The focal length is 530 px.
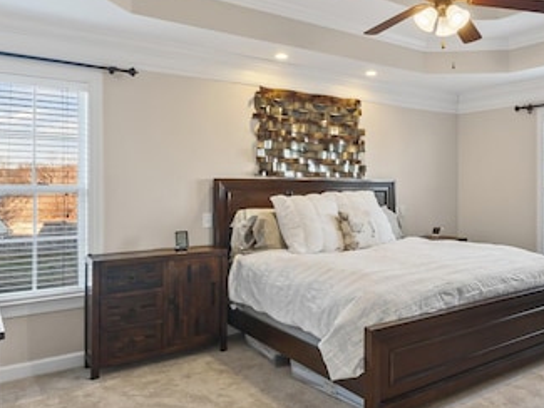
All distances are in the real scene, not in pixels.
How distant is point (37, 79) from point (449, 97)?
13.6ft

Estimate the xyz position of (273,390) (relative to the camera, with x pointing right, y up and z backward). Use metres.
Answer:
(0.04, -1.16, -3.42)

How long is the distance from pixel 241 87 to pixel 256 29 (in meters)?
0.69

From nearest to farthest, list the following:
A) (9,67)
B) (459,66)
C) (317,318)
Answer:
(317,318) < (9,67) < (459,66)

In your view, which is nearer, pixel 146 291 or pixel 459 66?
pixel 146 291

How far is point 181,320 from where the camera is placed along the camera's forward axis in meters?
4.12

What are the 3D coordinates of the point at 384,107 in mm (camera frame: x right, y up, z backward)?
(1212, 1037, -5484)

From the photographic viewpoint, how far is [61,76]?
13.2 ft

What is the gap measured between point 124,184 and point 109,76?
820 mm

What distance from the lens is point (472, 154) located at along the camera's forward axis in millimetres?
5843

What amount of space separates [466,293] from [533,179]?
107 inches

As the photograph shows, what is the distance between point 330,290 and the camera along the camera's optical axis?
3131 mm

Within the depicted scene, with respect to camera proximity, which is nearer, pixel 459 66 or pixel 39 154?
pixel 39 154

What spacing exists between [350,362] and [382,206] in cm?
268

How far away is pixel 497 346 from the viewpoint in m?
3.23

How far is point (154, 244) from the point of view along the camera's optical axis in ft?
14.4

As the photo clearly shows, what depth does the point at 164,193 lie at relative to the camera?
14.5 ft

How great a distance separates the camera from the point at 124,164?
14.0 ft

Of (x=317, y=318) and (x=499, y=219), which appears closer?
(x=317, y=318)

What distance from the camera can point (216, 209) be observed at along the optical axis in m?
4.57

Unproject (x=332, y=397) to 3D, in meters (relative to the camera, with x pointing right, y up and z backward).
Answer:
(0.38, -1.17, -3.24)

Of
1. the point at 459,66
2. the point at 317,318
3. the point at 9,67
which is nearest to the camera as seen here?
the point at 317,318

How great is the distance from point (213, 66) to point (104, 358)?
7.79 feet
